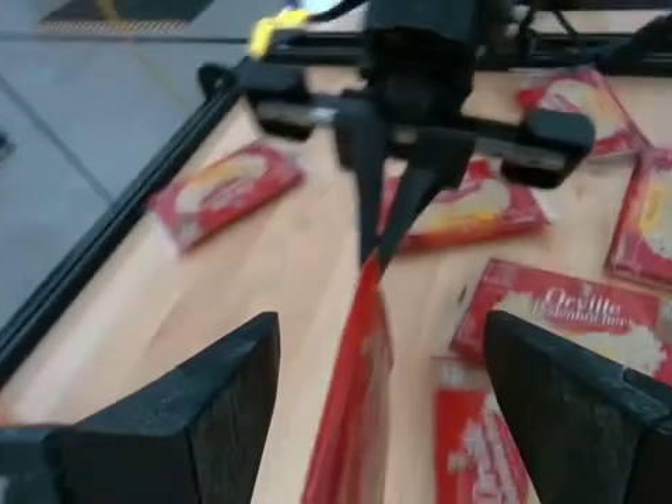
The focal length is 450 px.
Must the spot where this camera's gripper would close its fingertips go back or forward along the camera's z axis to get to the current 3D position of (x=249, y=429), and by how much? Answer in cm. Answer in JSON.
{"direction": "back", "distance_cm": 2.6}

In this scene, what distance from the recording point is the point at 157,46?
2.894 m

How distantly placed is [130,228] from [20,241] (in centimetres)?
171.0

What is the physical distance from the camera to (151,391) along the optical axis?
0.067 meters

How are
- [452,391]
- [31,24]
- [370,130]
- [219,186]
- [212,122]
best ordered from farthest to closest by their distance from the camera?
1. [31,24]
2. [212,122]
3. [219,186]
4. [452,391]
5. [370,130]

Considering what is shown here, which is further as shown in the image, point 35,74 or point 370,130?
point 35,74

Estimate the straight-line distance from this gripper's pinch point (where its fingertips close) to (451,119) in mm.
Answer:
156

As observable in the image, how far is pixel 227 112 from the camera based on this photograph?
0.646m

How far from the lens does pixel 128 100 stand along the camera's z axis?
2495 millimetres

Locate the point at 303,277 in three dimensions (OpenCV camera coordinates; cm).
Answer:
(-3.1, 2.5, 43.0)

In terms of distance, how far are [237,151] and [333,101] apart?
338 mm

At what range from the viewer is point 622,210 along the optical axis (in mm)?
404

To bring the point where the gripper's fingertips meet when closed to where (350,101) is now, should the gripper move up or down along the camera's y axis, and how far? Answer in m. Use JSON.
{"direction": "up", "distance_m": 0.098}

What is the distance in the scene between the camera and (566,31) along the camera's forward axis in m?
0.599

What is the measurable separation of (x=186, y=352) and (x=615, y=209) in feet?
1.353

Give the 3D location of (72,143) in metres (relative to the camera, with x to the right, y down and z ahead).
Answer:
(-1.331, -0.546, 2.298)

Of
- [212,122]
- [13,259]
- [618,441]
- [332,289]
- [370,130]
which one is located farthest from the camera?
[13,259]

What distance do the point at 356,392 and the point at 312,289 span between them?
26.1 cm

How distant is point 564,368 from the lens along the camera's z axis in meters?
0.074

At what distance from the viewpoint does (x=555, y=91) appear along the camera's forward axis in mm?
523

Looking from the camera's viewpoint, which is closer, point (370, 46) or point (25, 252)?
point (370, 46)

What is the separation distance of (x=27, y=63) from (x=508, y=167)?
3.780m

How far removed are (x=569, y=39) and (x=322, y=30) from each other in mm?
366

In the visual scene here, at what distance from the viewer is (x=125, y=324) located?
43.0cm

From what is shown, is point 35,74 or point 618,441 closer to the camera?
point 618,441

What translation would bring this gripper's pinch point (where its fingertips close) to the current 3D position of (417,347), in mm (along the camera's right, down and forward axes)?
(54, 57, 252)

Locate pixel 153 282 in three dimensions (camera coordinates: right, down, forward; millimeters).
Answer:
(-184, 31, 460)
